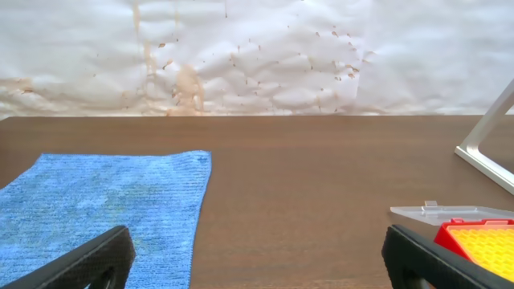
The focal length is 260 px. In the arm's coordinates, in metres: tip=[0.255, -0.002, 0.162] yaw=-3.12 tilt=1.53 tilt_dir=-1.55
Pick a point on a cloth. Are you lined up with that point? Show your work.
Cloth: pixel (105, 201)
Where the gripper would land if lowered straight down: below the image
Gap right in the image ≈ -0.209 m
Gap up in the image ≈ 0.191 m
Image right, in the arm's axes = (cos(yaw), sin(yaw)) = (cos(-3.12), sin(-3.12)) = (-1.000, -0.022)
Image up, in the arm's axes = (-sin(yaw), cos(yaw)) = (0.022, -1.000)
Move = gap right × image right + gap up × image up = -0.209 × (-1.000, -0.022) + 0.191 × (0.022, -1.000) = (0.213, -0.186) m
Goal = tip + move = (0.255, -0.002) + (0.213, -0.186) = (0.468, -0.188) m
Distance to move = √(0.213² + (-0.186)²) = 0.283 m
Lined up (within 0.02 m)? 0.283 ≥ 0.02, so no
